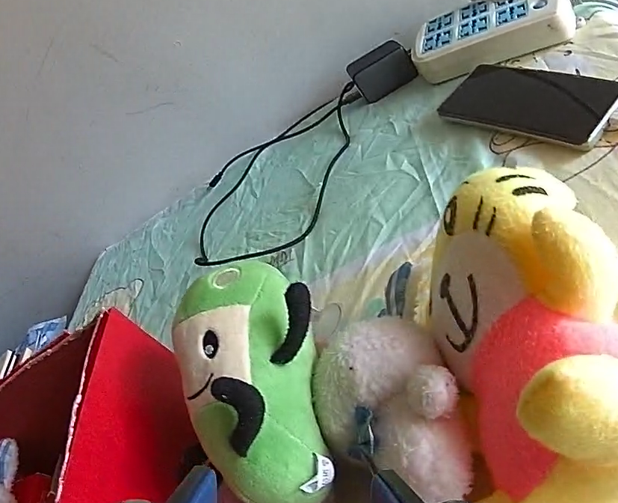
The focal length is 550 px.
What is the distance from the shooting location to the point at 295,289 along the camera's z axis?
246 mm

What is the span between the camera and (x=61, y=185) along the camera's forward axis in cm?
74.1

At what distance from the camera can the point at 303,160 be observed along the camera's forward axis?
1.948 ft

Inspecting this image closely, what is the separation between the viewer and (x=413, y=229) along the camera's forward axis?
0.409m

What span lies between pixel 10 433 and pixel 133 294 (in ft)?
0.821

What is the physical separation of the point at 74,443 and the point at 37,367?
0.137m

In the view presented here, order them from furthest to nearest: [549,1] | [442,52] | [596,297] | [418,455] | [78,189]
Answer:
[78,189], [442,52], [549,1], [418,455], [596,297]

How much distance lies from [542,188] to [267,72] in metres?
0.475

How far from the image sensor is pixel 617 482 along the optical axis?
6.20 inches

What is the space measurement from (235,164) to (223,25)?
7.11 inches

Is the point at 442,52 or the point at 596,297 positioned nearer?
the point at 596,297

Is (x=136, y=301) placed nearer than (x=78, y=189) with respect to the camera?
Yes

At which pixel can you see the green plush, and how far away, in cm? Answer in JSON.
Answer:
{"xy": [252, 385], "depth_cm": 23.2}

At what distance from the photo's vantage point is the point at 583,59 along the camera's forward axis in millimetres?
415

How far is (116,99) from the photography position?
65.7cm

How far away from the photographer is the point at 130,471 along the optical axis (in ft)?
0.931

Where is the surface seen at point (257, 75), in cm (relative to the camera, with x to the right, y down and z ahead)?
(-5.9, -20.9, 63.8)

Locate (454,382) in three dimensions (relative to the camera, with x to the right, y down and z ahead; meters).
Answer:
(0.061, 0.053, 0.222)
